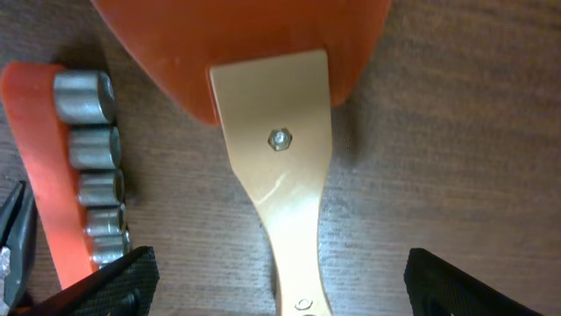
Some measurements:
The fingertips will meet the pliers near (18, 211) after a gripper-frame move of 87 millimeters to the left, 15 millimeters up and 6 millimeters forward.
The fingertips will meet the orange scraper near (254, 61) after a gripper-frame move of 6 millimeters to the left, 62 millimeters up and 12 millimeters forward.
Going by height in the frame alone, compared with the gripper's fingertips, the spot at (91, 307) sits lower.
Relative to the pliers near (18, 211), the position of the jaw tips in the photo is lower.
